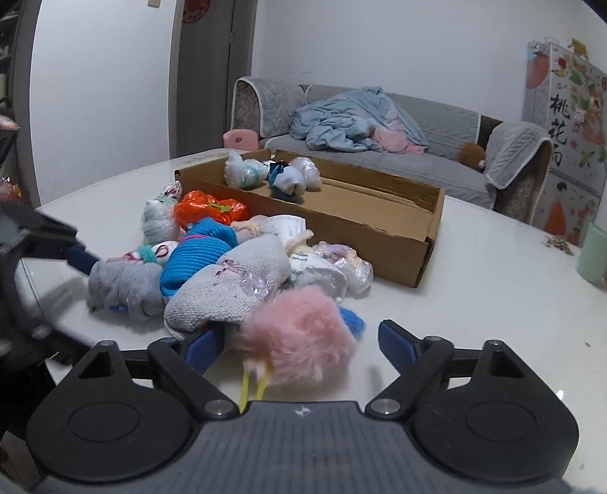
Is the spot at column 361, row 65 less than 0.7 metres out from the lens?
nope
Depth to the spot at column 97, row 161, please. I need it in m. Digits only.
1.055
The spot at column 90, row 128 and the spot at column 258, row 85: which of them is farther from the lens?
spot at column 258, row 85
